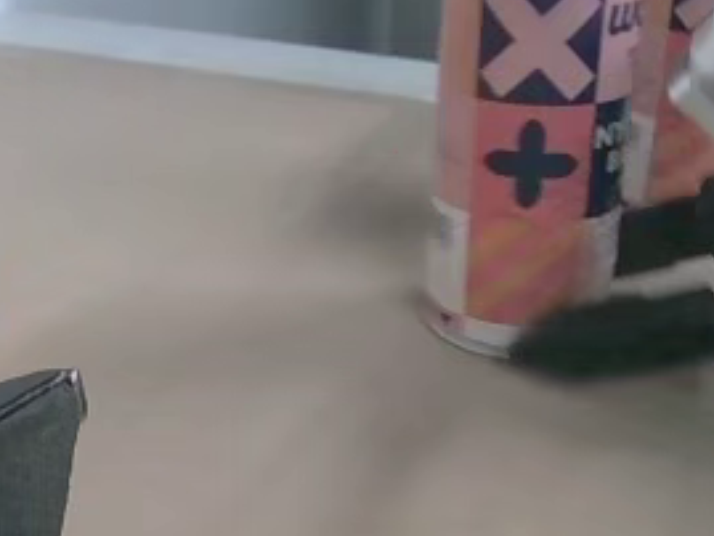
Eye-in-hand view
From the camera's viewpoint, the farther of point (386, 505) and point (396, 340) is point (396, 340).
From the viewpoint of this photo, point (269, 245) is 18.5 inches away.
Measured from the camera, point (651, 327) is 13.6 inches away.
The picture puts point (481, 468) at a depth of 12.8 inches.
The camera is separated from point (587, 367) by 14.0 inches.
Looking through the camera, point (436, 298) is about 15.1 inches away.
